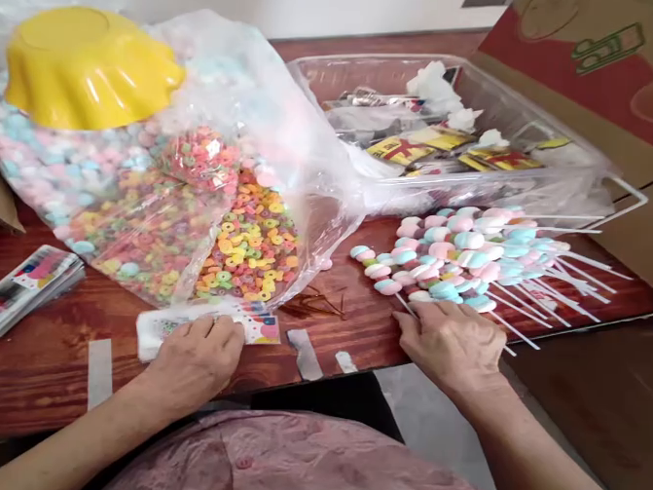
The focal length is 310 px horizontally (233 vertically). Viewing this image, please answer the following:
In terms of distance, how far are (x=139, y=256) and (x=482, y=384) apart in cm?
41.3

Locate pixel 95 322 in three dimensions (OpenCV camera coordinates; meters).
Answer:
(-0.277, 0.124, 0.308)

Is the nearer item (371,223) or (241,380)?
(241,380)

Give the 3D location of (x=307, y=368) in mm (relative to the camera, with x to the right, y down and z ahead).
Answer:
(-21, 183, 337)

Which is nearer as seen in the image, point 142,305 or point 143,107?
point 142,305

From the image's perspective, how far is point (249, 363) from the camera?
0.328 m

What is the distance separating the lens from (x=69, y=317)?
306 mm

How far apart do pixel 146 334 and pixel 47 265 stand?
7.03 inches

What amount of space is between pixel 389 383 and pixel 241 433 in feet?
2.679

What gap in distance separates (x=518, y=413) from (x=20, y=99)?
0.741 meters

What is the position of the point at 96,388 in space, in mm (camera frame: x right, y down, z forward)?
(-243, 203, 266)

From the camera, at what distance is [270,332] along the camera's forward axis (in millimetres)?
336

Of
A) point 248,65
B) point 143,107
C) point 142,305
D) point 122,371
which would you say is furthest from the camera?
point 248,65

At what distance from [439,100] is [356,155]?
25.7 centimetres

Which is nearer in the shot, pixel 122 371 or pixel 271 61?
pixel 122 371

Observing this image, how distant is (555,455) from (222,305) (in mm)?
344

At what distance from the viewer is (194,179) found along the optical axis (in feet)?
1.215

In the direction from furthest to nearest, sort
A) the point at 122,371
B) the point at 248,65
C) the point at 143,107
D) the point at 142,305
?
the point at 248,65 > the point at 143,107 > the point at 142,305 > the point at 122,371

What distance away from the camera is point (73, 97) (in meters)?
0.336

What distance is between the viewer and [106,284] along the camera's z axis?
34.0 centimetres

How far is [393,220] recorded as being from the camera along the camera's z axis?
0.535m

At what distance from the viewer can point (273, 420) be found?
28.6 centimetres

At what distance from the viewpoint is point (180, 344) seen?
254mm
